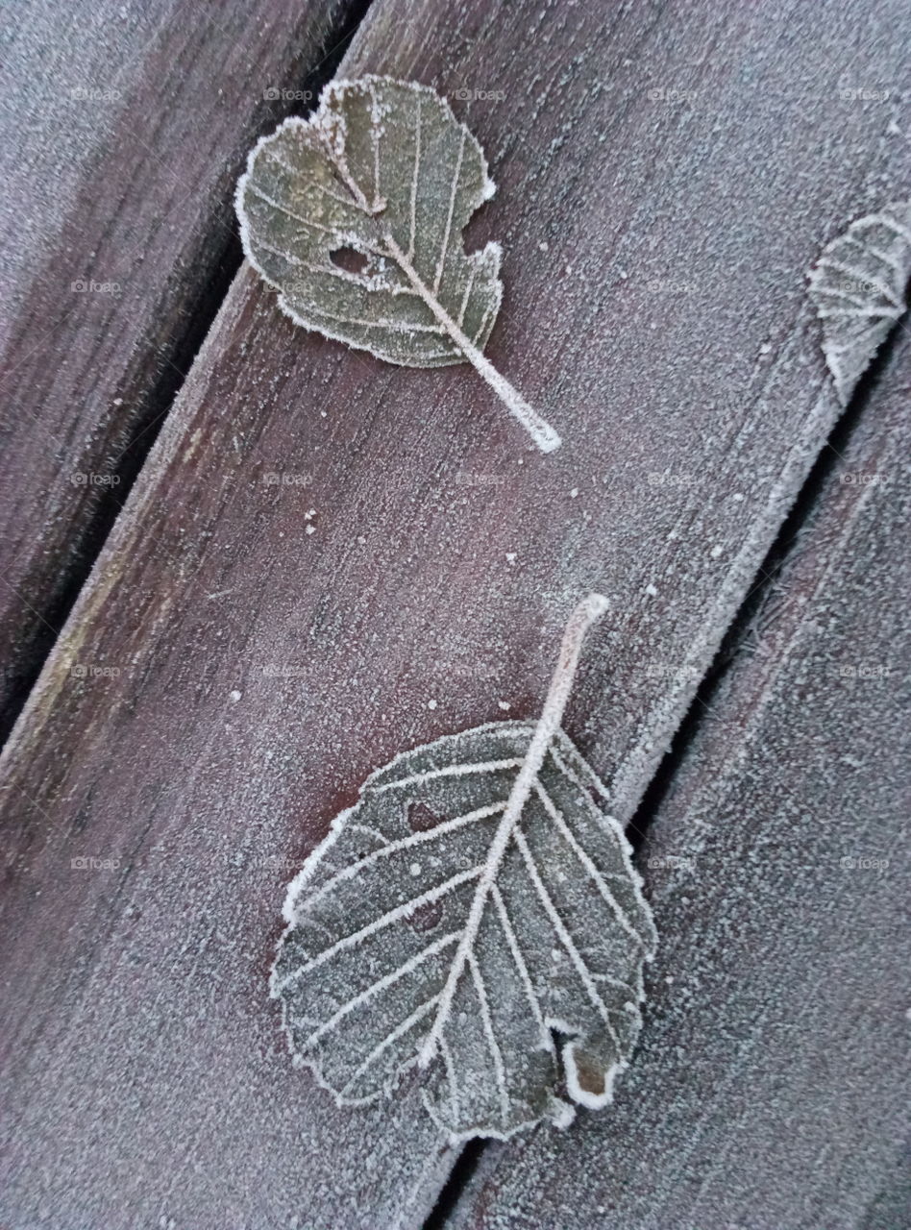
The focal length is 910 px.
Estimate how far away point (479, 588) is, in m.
0.141
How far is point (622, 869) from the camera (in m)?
0.137
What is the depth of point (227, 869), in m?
0.143
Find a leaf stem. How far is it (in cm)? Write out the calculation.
Pixel: (518, 800)
Opposite edges: (422, 1067), (595, 594)
Apparent span = √((595 - 422)² + (1067 - 594)²) = 504 px
True span ≈ 7.7 cm
Depth = focal length × true span / apparent span = 910 × 7.7 / 504 = 13.9 cm
